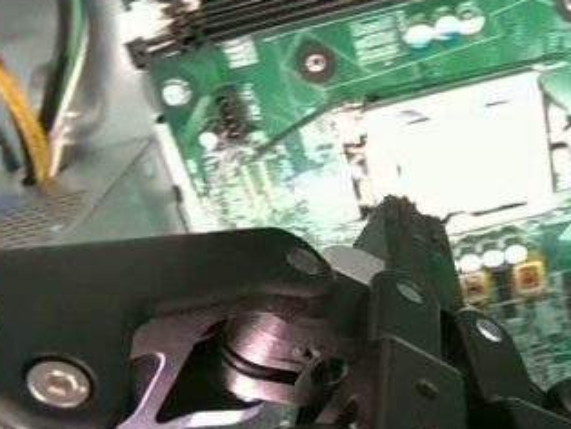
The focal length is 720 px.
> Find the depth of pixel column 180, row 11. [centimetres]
20.9 centimetres
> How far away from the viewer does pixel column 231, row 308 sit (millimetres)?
102 millimetres
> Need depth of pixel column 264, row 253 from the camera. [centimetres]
11.2 centimetres
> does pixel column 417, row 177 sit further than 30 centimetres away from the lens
No
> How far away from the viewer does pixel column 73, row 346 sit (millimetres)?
78 millimetres
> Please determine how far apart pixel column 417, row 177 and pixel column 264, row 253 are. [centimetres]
12.1 centimetres
